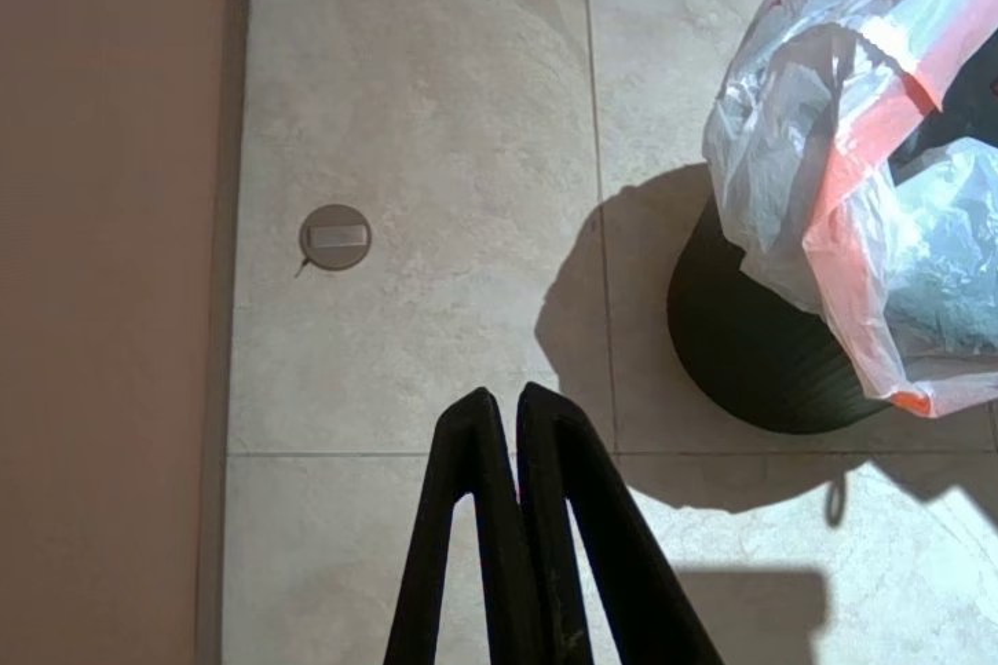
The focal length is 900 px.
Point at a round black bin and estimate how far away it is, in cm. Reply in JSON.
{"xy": [761, 354], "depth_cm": 62.0}
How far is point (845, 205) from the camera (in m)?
0.405
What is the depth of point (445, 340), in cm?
74.2
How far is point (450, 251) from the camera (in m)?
0.768
